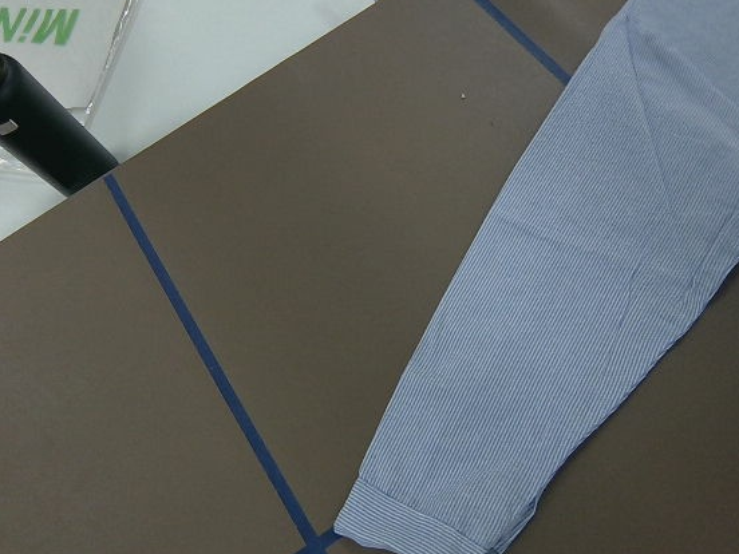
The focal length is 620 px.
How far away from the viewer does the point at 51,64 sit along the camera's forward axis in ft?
2.668

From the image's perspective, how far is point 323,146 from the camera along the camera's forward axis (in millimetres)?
584

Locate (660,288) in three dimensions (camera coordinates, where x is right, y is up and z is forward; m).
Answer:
(0.228, -0.009, 0.483)

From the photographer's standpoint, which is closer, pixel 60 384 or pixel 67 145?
pixel 60 384

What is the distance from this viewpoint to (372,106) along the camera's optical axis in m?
0.591

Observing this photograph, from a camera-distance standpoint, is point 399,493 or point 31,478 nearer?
point 399,493

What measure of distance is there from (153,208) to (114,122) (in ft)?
0.775

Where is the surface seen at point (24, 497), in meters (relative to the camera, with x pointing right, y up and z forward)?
(-0.279, -0.179, 0.508)

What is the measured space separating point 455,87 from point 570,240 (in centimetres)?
18.6

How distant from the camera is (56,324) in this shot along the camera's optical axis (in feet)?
1.841

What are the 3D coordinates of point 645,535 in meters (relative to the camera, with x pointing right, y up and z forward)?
(0.192, -0.180, 0.425)

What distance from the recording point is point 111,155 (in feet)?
2.429

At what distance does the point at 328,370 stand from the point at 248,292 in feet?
0.334

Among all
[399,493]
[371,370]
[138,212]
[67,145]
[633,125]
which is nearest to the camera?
[399,493]

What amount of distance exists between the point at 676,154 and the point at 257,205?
367 millimetres

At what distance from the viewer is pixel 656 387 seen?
0.458m

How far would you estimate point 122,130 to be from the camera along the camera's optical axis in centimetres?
75.4

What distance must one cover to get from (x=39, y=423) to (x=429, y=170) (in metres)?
0.398

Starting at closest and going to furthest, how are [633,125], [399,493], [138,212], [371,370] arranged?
1. [399,493]
2. [371,370]
3. [633,125]
4. [138,212]

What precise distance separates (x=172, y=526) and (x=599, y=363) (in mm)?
350

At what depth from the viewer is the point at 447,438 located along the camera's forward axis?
46.7cm

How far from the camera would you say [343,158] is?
1.889 ft

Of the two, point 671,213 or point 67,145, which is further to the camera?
point 67,145
